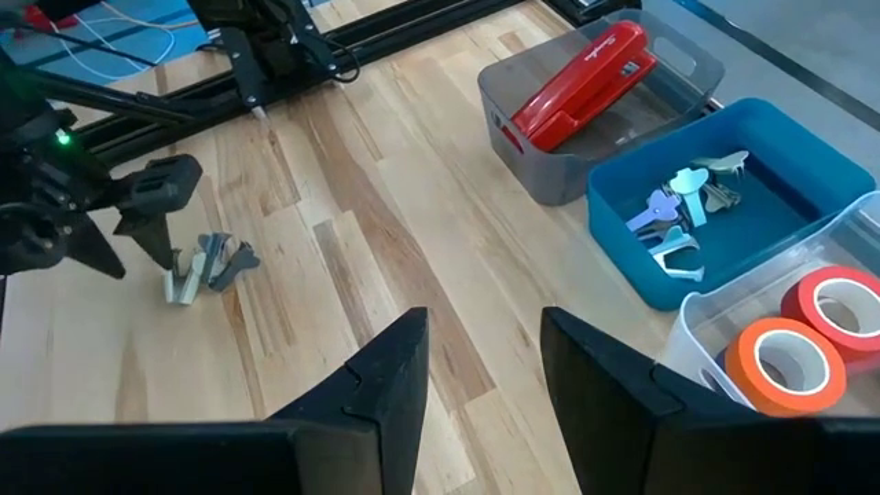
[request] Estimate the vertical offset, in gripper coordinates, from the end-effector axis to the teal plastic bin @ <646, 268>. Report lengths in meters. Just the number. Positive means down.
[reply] 0.079
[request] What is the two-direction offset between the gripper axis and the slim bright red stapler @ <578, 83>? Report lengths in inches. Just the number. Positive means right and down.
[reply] (4.4, -2.1)
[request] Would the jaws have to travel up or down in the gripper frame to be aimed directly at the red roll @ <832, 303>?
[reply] down
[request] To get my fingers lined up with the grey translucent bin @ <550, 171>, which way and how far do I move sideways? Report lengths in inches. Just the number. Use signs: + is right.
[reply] 3.1
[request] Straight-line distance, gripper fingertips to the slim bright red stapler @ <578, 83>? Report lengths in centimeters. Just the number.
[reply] 37.1
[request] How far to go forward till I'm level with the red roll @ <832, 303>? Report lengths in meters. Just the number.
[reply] 0.184
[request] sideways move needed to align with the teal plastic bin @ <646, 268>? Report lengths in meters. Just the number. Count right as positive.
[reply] 0.140
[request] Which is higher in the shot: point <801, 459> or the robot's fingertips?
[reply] the robot's fingertips
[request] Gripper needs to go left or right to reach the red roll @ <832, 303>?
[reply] right
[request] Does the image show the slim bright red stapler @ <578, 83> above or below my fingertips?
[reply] above
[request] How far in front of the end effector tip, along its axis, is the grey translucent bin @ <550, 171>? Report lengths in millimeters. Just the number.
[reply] 292
